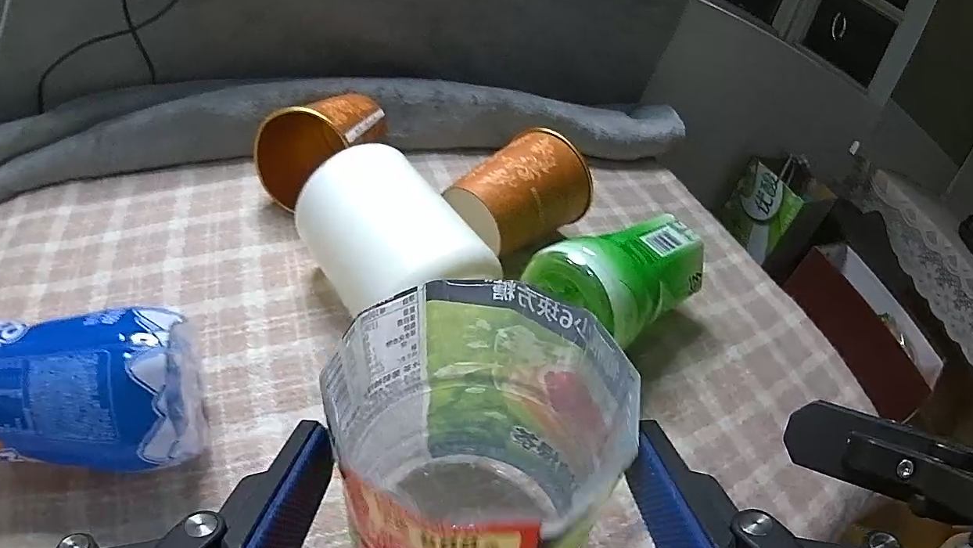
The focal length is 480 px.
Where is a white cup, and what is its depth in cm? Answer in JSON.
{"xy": [381, 233], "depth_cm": 19.8}
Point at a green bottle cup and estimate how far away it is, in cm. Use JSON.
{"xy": [633, 275], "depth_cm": 22.5}
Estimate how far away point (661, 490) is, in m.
0.088
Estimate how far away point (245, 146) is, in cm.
30.9
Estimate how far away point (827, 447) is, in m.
0.100
